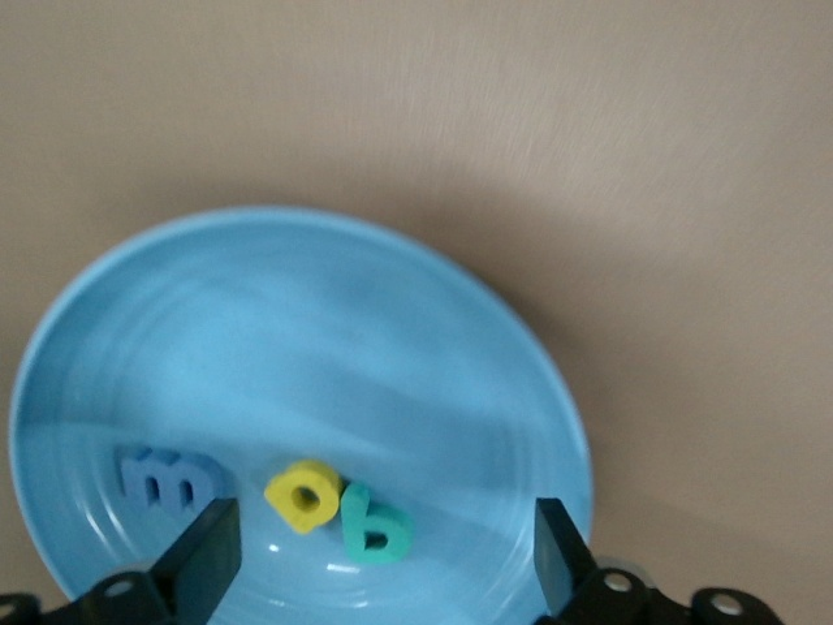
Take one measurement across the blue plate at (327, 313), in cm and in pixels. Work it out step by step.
Actual size ≈ 18.4 cm
Opposite edges: (11, 417), (578, 417)
Size in the image = 578 − 11 = 567 px
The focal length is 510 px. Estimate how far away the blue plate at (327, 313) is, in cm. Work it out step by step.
Distance = focal length × actual size ÷ size in the image = 510 × 18.4 ÷ 567 = 16.6 cm
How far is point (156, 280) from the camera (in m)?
0.162
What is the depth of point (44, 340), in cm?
15.8
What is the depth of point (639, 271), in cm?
16.5
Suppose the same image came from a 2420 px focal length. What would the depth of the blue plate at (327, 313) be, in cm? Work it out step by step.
Distance = focal length × actual size ÷ size in the image = 2420 × 18.4 ÷ 567 = 78.5 cm
